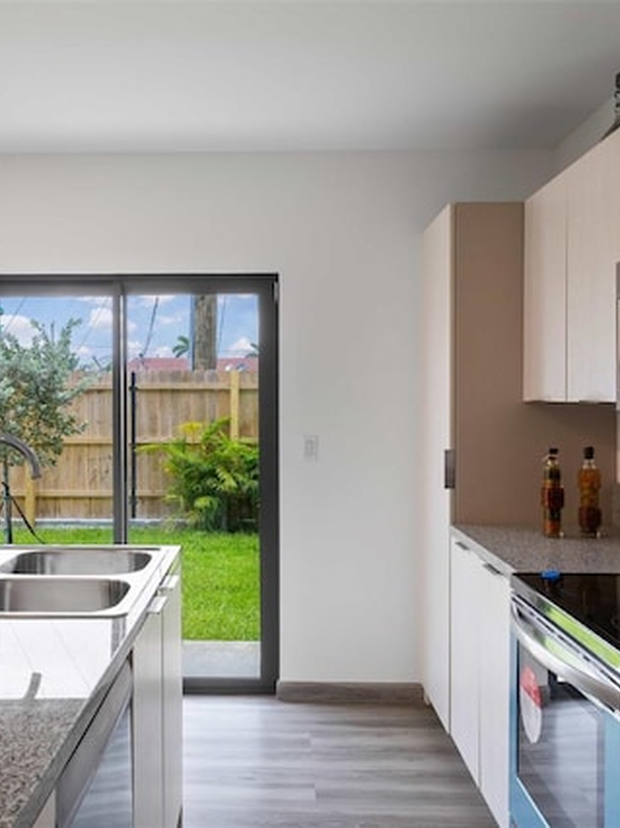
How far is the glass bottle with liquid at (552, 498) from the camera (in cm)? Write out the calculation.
Edges: (553, 447), (552, 538)
Physical size ~ 31.6 cm
Size in pixels = sqrt((553 - 552)**2 + (538 - 447)**2) = 91 px
Focal length ~ 750 px
Distance = focal length * physical size / size in pixels = 750 * 31.6 / 91 = 260.4 cm
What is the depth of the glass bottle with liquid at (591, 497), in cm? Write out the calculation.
Edges: (589, 446), (590, 537)
Physical size ~ 31.7 cm
Size in pixels = sqrt((590 - 589)**2 + (537 - 446)**2) = 91 px
Distance = focal length * physical size / size in pixels = 750 * 31.7 / 91 = 261.3 cm
